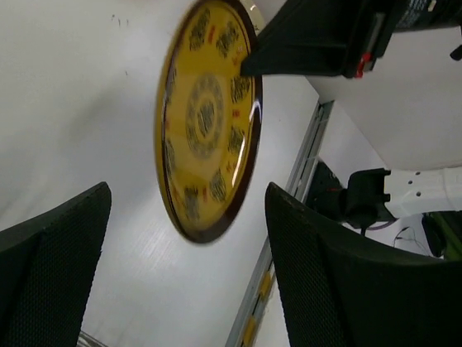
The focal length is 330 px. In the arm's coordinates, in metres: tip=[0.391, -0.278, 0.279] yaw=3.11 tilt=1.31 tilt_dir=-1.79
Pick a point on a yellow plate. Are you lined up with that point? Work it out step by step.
Yellow plate: pixel (208, 106)
Where the gripper would land if lowered straight down: (54, 236)
Error right in the image ≈ 0.044 m
Error up in the image ≈ 0.073 m
Image right, in the arm's axes = (cos(yaw), sin(yaw)) = (cos(3.11), sin(3.11)) = (-1.000, 0.032)
Image up, in the arm's axes = (-sin(yaw), cos(yaw)) = (-0.032, -1.000)
Move = error right × image right + error up × image up = 0.044 × (-1.000, 0.032) + 0.073 × (-0.032, -1.000) = (-0.046, -0.072) m
New position = tip + move = (0.391, -0.278) + (-0.046, -0.072) = (0.345, -0.350) m
Distance to move = √((-0.046)² + (-0.072)²) = 0.085 m
Lined up (within 0.02 m)? 0.085 ≥ 0.02, so no
